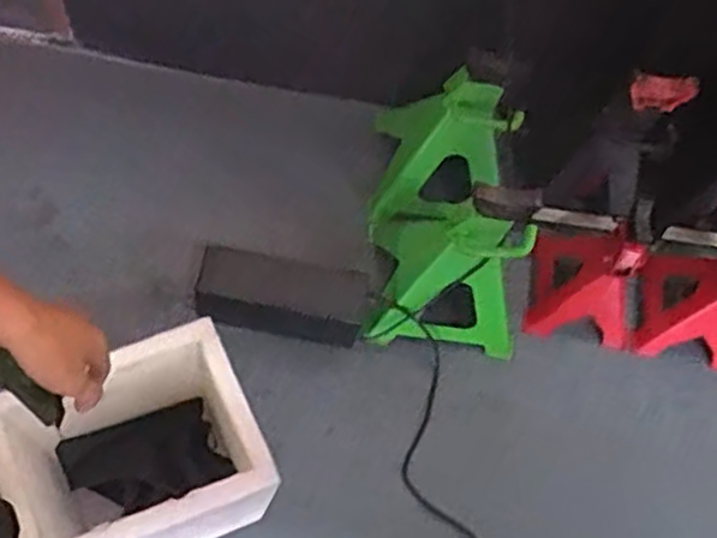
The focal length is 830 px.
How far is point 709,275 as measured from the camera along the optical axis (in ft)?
4.800

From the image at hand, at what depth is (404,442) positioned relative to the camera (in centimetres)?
153.3

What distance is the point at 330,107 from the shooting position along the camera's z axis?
1.653 metres

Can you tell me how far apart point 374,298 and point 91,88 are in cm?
72.8

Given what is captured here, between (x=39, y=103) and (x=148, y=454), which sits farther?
(x=39, y=103)

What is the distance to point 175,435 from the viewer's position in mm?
1191

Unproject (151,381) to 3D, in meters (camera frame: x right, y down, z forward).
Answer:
(-0.259, 0.141, 1.021)

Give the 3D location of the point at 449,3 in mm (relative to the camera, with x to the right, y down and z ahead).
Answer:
(156, -461, 1453)

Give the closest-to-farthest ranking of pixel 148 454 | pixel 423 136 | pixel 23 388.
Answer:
pixel 23 388 < pixel 148 454 < pixel 423 136

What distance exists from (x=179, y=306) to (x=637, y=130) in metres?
0.865

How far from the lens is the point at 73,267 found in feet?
4.809

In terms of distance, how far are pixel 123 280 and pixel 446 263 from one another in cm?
57.3

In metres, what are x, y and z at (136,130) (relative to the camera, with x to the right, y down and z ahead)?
(-0.438, -0.273, 1.594)

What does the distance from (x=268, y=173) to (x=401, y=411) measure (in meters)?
0.524

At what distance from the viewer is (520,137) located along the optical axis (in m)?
1.690

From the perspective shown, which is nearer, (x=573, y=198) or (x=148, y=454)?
(x=148, y=454)

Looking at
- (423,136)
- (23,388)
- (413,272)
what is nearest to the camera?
(23,388)

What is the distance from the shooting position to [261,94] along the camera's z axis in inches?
65.14

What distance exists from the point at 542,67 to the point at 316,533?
891mm

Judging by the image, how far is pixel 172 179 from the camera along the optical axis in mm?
1580

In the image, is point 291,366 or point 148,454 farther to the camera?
point 291,366

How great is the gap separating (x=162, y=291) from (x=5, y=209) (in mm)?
361

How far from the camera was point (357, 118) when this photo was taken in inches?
65.47
